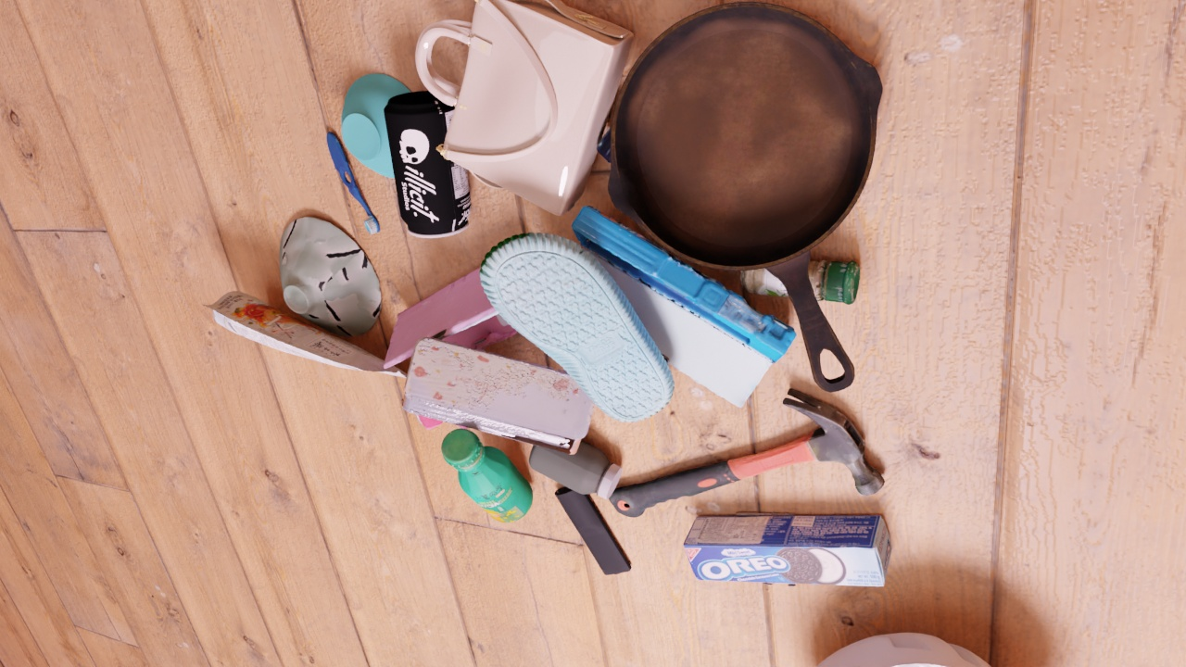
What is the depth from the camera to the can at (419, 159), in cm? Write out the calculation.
Opposite edges: (417, 91), (441, 236)
Physical span across the line of sight ~ 16.2 cm
Span in the image = sqrt((441 - 417)**2 + (236 - 91)**2) = 147 px
Focal length ~ 850 px
Depth = focal length * physical span / span in the image = 850 * 16.2 / 147 = 93.7 cm
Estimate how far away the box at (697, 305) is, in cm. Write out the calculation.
Opposite edges: (571, 224), (784, 355)
Physical span across the line of sight ~ 26.4 cm
Span in the image = sqrt((784 - 571)**2 + (355 - 224)**2) = 250 px
Depth = focal length * physical span / span in the image = 850 * 26.4 / 250 = 89.8 cm
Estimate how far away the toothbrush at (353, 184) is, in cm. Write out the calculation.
Opposite edges: (327, 132), (375, 233)
Physical span across the line of sight ~ 13.7 cm
Span in the image = sqrt((375 - 327)**2 + (233 - 132)**2) = 112 px
Depth = focal length * physical span / span in the image = 850 * 13.7 / 112 = 104.0 cm
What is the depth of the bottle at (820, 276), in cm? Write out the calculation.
Opposite edges: (741, 279), (859, 282)
Physical span across the line of sight ~ 11.5 cm
Span in the image = sqrt((859 - 741)**2 + (282 - 279)**2) = 118 px
Depth = focal length * physical span / span in the image = 850 * 11.5 / 118 = 82.8 cm
